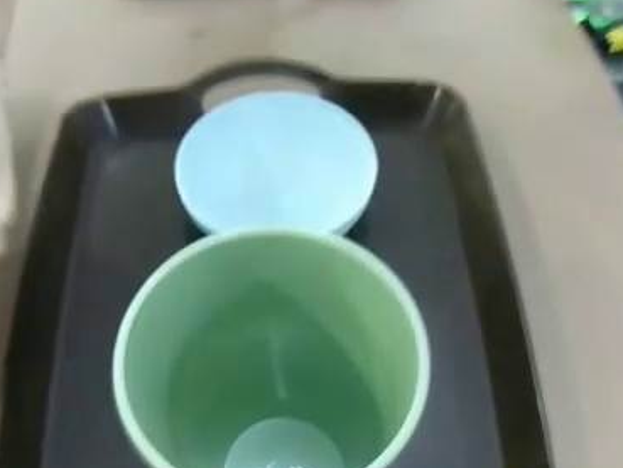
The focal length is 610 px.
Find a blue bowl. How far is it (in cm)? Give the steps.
Position in the image: (276, 164)
Opposite edges: (174, 163), (377, 163)
Apparent span = 377 - 174 = 203 px
True span ≈ 11.5 cm
Distance from the camera = focal length * true span / apparent span = 610 * 11.5 / 203 = 34.6 cm
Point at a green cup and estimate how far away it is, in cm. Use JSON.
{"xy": [269, 377], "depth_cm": 27.4}
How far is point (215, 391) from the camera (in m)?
0.256
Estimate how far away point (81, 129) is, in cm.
41.7
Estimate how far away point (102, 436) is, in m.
0.322
